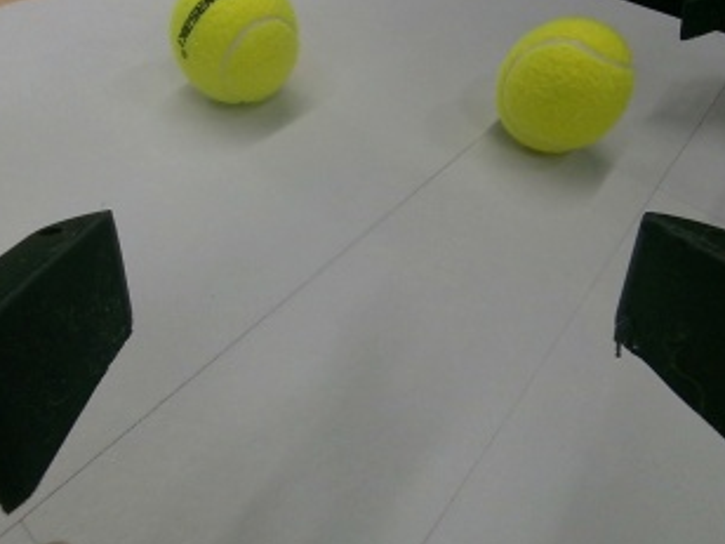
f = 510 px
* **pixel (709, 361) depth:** 3 inches
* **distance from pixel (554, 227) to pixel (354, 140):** 4 inches
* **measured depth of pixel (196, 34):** 9 inches
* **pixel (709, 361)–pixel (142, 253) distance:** 8 inches
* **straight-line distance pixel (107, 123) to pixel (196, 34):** 3 inches
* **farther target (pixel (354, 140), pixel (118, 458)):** pixel (354, 140)
